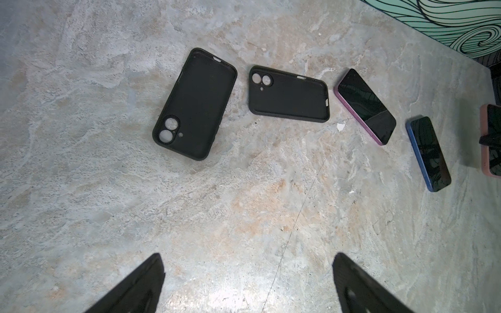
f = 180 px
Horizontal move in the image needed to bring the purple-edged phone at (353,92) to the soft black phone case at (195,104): left.
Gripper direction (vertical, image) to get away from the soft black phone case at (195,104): down.
